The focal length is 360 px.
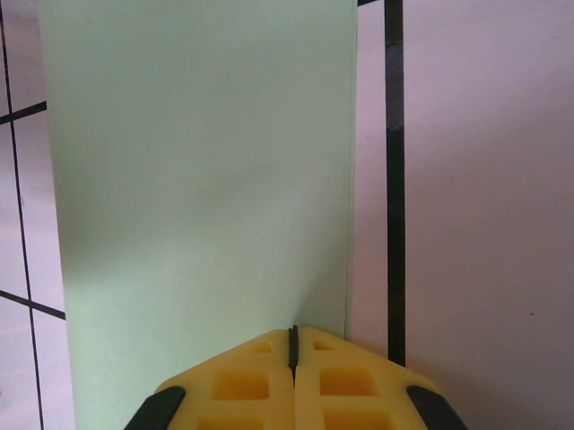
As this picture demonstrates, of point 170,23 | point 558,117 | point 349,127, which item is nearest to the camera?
point 558,117

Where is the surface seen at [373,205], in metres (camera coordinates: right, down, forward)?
(0.020, -0.003, 0.080)

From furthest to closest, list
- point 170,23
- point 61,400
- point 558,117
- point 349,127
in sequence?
point 61,400 → point 170,23 → point 349,127 → point 558,117

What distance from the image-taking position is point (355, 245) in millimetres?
83

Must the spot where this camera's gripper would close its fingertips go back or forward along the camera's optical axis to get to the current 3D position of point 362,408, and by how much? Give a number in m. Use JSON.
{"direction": "back", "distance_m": 0.035}

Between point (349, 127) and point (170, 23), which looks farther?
point (170, 23)

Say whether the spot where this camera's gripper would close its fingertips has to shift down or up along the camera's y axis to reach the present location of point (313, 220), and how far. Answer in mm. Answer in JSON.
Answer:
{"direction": "up", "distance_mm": 34}

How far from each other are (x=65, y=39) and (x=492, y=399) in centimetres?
18.8

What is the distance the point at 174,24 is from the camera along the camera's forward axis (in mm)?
107

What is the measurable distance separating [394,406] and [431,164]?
0.046m

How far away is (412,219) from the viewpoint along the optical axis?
0.248 feet

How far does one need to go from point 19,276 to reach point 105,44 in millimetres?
145

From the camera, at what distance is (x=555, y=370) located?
64 mm

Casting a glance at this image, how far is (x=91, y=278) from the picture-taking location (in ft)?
0.495

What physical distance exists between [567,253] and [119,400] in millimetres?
166

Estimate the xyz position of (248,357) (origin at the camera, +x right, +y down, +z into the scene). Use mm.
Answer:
(-8, 29, 75)

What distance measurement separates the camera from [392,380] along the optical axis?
65 mm

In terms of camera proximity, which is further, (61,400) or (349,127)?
(61,400)

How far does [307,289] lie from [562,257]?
2.10 inches

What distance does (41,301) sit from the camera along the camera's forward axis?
0.602ft

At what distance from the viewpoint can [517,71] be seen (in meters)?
0.063

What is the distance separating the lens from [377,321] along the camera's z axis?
0.082 meters

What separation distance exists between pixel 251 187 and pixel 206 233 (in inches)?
0.90

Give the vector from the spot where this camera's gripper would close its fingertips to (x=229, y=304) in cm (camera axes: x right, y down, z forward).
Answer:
(-1.9, -0.9, 1.3)

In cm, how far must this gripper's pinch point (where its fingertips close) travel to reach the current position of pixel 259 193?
4.2

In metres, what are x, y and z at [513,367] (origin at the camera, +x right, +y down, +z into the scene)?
(0.044, 0.029, 0.068)
